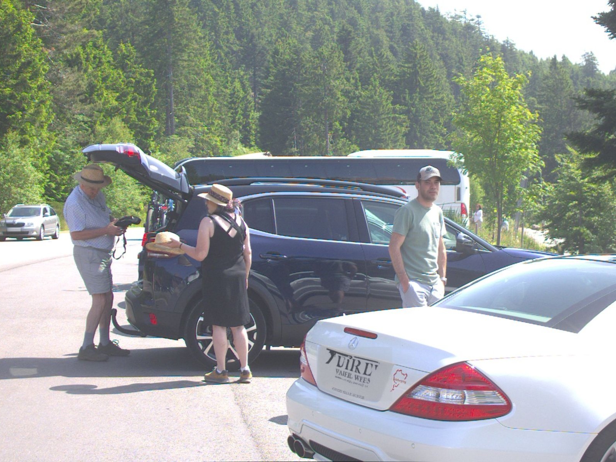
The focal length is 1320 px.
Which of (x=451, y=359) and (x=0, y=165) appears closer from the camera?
(x=451, y=359)

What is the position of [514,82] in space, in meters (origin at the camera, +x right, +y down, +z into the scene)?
(4.12, -2.95, 26.34)

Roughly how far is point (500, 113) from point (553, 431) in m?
21.9

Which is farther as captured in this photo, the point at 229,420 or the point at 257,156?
the point at 257,156

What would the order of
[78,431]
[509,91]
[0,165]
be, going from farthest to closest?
[0,165] > [509,91] > [78,431]

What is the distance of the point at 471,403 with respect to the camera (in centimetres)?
536

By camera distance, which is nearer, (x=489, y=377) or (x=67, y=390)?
(x=489, y=377)

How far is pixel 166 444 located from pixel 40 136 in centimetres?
7213

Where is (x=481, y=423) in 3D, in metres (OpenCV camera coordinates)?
(0.71, 0.78, 5.37)

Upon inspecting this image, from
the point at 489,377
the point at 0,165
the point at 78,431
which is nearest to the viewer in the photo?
the point at 489,377

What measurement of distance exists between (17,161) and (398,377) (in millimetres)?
69034

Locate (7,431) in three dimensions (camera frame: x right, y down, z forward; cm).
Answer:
(-194, 129, 852)

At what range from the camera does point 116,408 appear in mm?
9463

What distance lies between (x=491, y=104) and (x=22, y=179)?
48650 mm

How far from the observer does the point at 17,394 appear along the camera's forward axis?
10069mm

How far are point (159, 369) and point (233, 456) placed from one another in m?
3.71

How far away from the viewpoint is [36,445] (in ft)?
26.7

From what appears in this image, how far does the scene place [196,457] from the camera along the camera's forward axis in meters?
7.75

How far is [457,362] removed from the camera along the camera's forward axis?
18.0ft

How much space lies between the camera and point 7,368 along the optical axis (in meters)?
11.4

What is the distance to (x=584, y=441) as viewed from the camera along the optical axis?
5.45m

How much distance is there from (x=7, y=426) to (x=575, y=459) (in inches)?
176

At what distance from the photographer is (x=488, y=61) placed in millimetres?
27177
